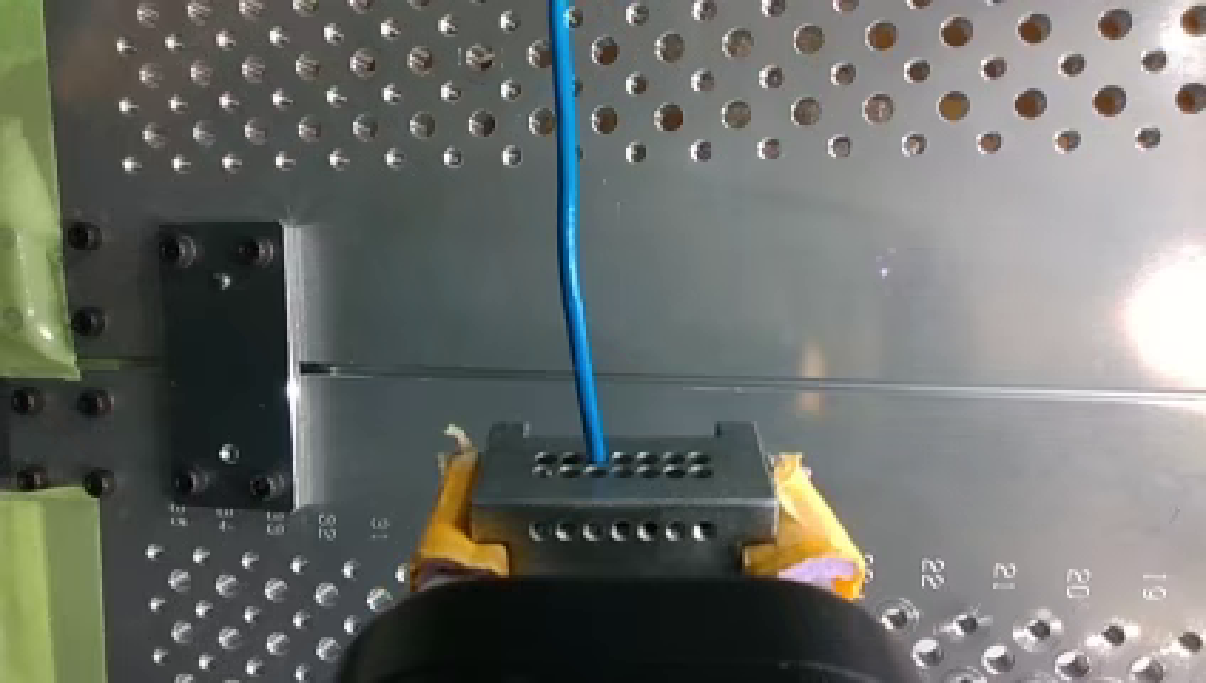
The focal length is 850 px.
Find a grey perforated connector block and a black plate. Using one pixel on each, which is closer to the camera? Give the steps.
Grey perforated connector block: at (621, 482), depth ≈ 11.7 cm
Black plate: at (226, 365), depth ≈ 29.7 cm
Depths: 11.7 < 29.7
Closer: grey perforated connector block
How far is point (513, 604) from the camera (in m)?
0.083
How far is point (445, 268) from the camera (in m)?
0.280
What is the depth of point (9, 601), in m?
0.334
